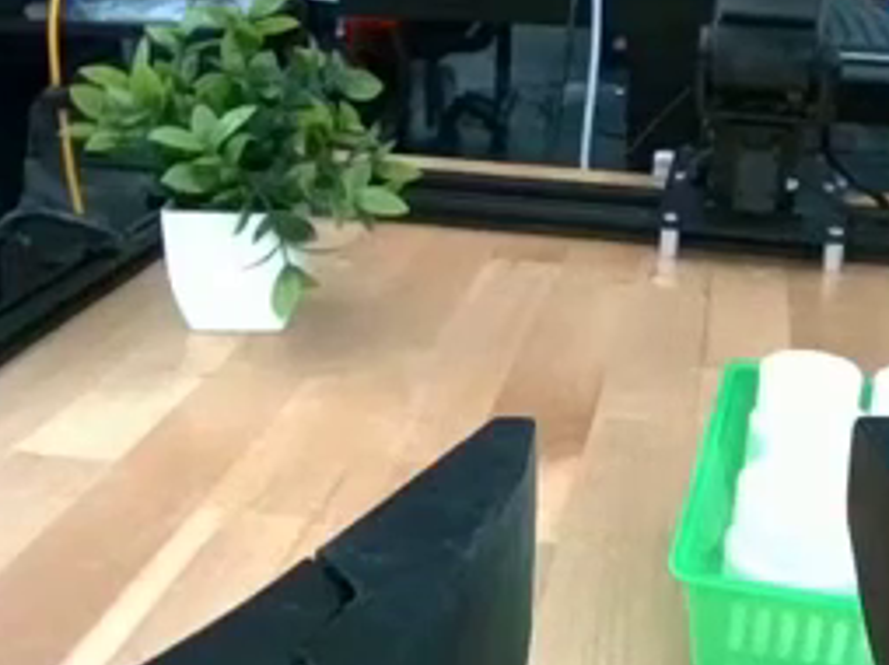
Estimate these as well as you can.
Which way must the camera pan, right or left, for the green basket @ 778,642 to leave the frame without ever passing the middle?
left
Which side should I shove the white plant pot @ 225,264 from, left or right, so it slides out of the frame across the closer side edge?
right
